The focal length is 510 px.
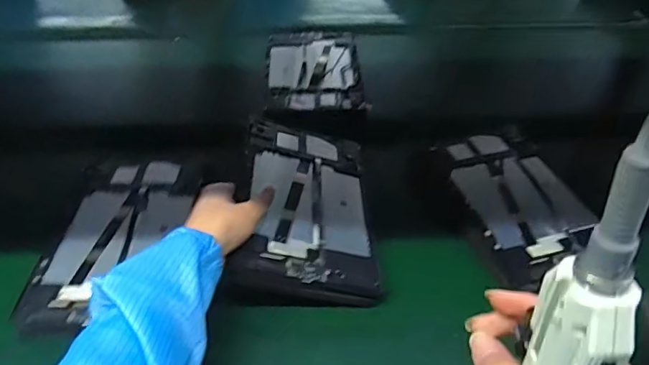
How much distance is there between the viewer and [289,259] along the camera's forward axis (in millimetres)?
489

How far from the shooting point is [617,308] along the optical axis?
0.628ft

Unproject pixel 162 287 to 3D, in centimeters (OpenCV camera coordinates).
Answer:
(-12.0, 7.8, 37.5)

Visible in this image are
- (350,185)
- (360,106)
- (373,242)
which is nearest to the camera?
(373,242)

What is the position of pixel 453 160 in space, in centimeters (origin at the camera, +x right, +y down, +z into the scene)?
(16.6, -2.8, 65.2)

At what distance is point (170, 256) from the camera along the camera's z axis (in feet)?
1.295

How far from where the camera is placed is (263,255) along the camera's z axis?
0.483 metres

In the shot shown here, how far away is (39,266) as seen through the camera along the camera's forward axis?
52.2 centimetres

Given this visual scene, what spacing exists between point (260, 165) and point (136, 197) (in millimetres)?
152

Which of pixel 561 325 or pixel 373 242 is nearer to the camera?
pixel 561 325

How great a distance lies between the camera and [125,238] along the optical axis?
551mm

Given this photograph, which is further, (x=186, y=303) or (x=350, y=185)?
(x=350, y=185)

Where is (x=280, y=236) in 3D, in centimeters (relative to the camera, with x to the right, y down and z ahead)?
(-4.5, 5.5, 51.2)

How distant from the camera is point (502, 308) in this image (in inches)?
11.00

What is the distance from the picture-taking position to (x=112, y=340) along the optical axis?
33.8 cm

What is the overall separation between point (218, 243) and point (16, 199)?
37.8cm

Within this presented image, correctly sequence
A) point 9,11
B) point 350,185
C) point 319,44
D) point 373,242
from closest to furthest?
1. point 373,242
2. point 350,185
3. point 319,44
4. point 9,11

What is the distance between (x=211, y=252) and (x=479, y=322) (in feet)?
0.743

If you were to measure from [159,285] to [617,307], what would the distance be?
298 mm

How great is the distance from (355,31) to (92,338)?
0.719 metres

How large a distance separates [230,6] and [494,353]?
120.1 cm

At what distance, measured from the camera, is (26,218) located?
65.3 centimetres

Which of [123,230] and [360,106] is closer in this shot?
[123,230]
